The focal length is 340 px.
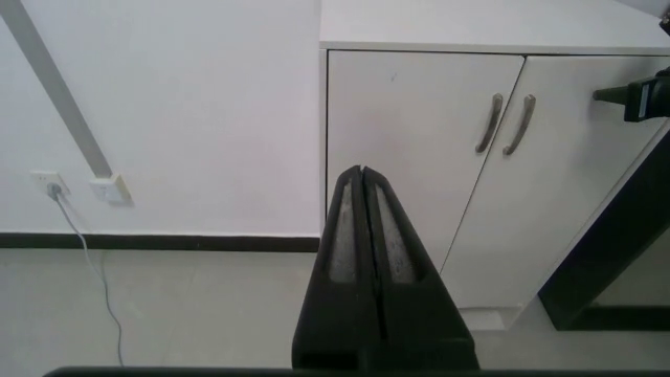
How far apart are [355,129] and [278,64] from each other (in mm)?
274

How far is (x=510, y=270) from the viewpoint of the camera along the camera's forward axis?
2.066 feet

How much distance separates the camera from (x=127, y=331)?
2.582 ft

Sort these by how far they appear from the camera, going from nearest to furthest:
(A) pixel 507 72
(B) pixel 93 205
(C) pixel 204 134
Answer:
1. (A) pixel 507 72
2. (C) pixel 204 134
3. (B) pixel 93 205

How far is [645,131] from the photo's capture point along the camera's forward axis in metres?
0.428

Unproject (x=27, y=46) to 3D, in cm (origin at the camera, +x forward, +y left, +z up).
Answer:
(56.7, 50.8, 24.3)

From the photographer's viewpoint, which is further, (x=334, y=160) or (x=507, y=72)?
(x=334, y=160)

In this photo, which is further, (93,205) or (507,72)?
(93,205)

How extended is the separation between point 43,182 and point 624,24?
1.104 meters

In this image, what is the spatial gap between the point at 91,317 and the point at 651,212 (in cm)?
115.6

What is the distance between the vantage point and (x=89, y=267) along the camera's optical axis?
90.2 cm

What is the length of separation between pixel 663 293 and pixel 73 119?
1302mm

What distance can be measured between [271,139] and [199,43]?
0.219m

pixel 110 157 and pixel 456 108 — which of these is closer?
pixel 456 108

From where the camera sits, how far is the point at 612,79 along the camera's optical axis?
38.0 cm

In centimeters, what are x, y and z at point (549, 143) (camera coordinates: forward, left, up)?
(43.8, -27.8, 6.2)

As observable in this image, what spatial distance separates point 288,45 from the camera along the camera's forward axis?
1.920ft

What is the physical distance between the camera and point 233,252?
0.952 meters

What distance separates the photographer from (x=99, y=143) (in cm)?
71.3

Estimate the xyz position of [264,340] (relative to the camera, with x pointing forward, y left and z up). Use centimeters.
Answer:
(78.4, 15.8, -34.0)

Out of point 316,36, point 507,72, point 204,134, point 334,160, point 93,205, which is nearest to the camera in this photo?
point 507,72

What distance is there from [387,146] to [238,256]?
65.3 centimetres

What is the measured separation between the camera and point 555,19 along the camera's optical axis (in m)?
0.422
